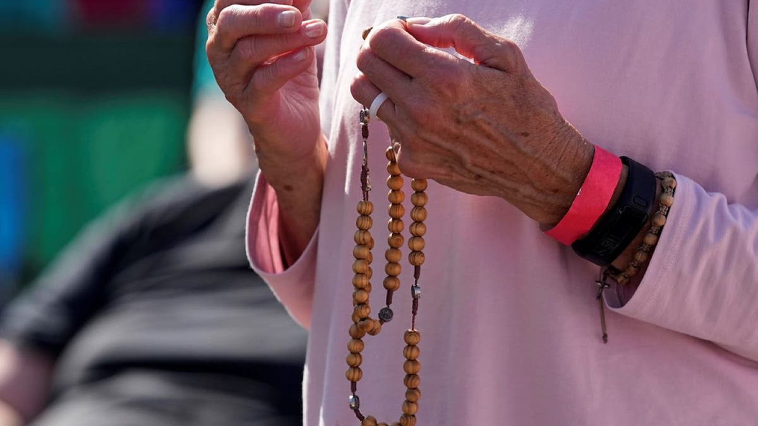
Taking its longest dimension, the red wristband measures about 0.061m.
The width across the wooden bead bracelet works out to 0.007m.
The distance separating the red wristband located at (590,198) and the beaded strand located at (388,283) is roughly 0.140m.
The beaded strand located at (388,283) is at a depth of 0.884m.
